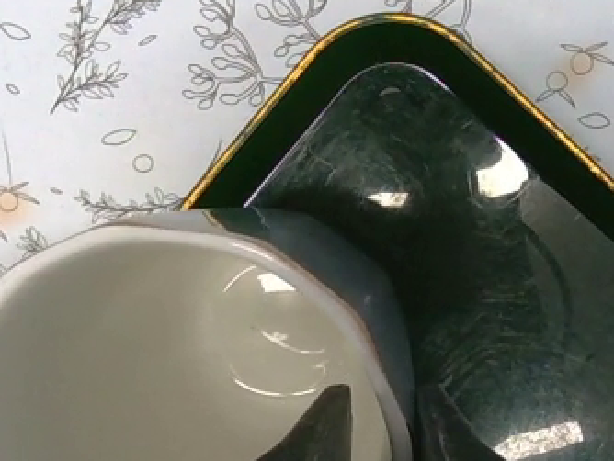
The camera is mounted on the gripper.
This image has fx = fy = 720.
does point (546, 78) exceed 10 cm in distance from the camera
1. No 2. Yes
2.
